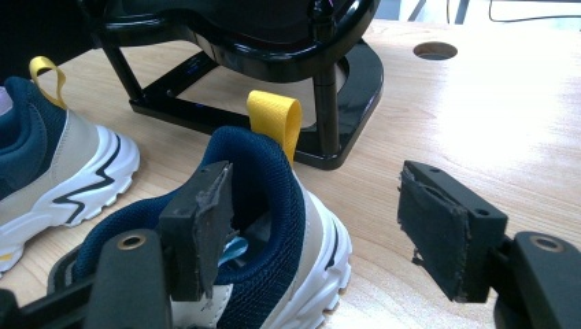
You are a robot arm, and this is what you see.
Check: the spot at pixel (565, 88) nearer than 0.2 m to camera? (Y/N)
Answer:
N.
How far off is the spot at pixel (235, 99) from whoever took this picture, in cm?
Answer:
34.1 cm.
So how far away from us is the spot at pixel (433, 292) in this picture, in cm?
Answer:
16.9 cm.
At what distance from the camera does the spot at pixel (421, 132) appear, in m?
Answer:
0.263 m.
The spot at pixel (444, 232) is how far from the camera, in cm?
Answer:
7.6 cm.
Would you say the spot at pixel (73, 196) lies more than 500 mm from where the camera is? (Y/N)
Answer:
N.
